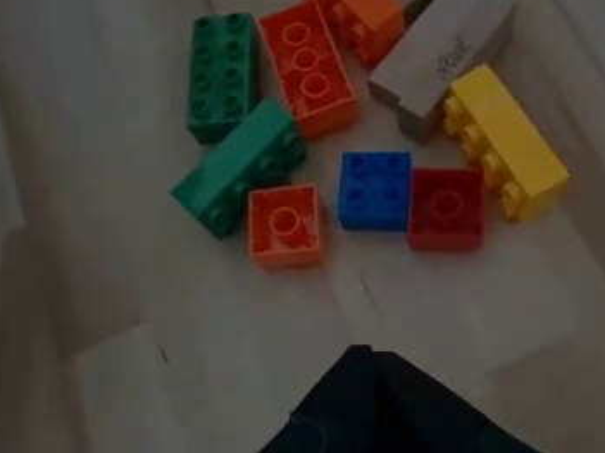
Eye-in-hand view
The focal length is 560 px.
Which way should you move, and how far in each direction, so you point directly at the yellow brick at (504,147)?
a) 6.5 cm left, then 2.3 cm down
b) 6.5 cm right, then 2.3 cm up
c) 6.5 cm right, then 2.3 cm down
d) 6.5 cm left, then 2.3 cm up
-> b
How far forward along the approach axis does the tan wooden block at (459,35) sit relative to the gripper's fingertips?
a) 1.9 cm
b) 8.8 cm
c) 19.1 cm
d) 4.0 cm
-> c
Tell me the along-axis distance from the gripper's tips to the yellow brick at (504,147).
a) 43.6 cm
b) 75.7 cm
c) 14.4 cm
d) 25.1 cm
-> c
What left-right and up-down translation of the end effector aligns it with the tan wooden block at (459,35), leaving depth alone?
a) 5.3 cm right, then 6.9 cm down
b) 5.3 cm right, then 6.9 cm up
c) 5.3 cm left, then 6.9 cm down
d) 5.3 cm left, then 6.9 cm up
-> b
